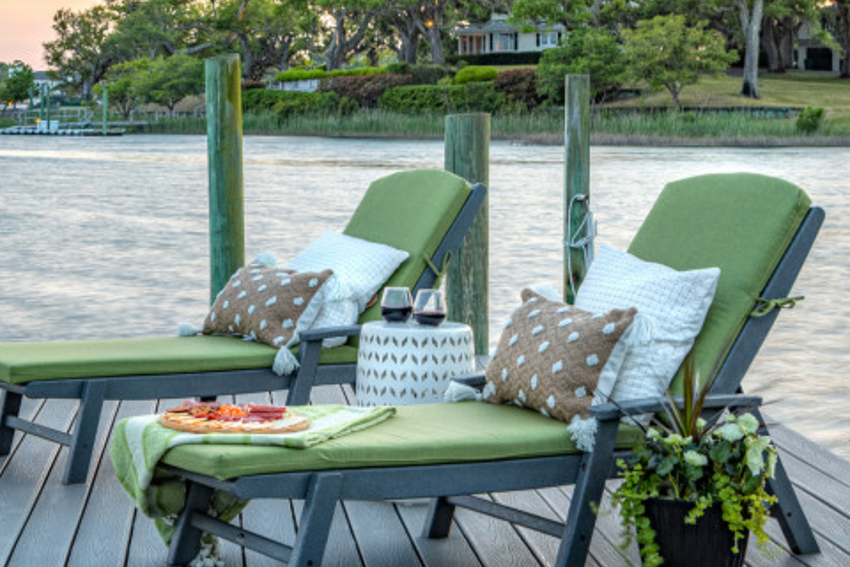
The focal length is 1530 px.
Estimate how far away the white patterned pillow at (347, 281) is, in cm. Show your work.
Edges: (291, 260), (405, 260)
Actual size ≈ 37.2 cm
Apparent size = 405 − 291 = 114 px
Depth = focal length × actual size / apparent size = 1530 × 37.2 / 114 = 499.3 cm
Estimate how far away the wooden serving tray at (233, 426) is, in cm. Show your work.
Edges: (160, 421), (309, 423)
Actual size ≈ 33.0 cm
Apparent size = √((309 − 160)² + (423 − 421)²) = 149 px
Depth = focal length × actual size / apparent size = 1530 × 33.0 / 149 = 338.9 cm
